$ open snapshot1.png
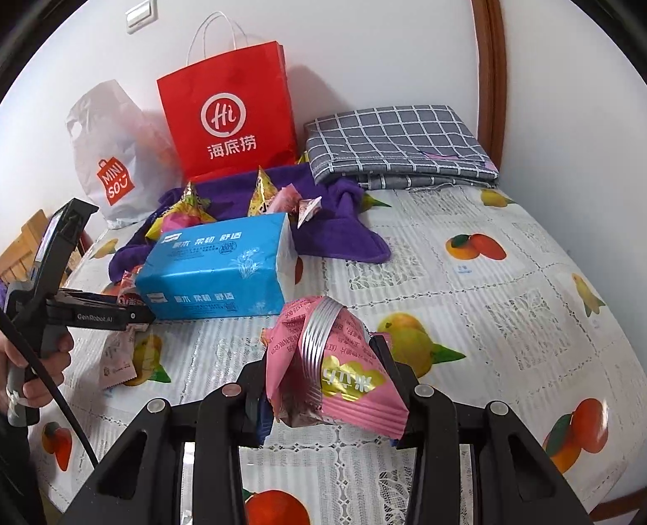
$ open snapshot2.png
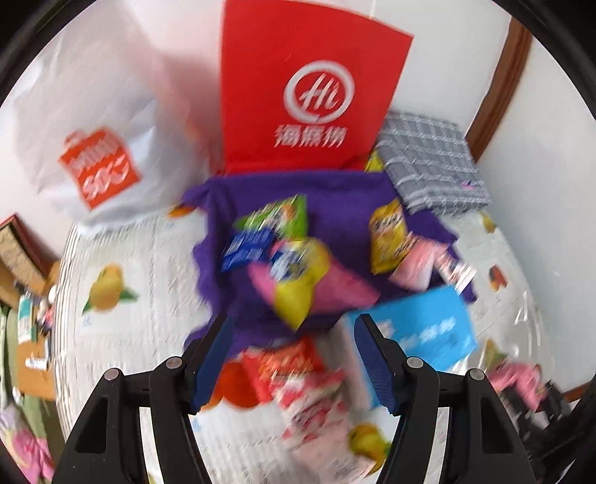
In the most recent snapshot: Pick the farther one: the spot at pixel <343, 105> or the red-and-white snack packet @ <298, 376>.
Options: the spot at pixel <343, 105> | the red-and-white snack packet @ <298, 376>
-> the spot at pixel <343, 105>
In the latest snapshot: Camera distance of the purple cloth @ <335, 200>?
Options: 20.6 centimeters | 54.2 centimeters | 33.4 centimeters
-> 33.4 centimeters
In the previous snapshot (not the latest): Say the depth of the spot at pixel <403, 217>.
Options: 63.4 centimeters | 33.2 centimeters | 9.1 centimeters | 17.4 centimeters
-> 33.2 centimeters
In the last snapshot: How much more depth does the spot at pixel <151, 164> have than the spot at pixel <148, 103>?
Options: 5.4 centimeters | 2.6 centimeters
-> 5.4 centimeters
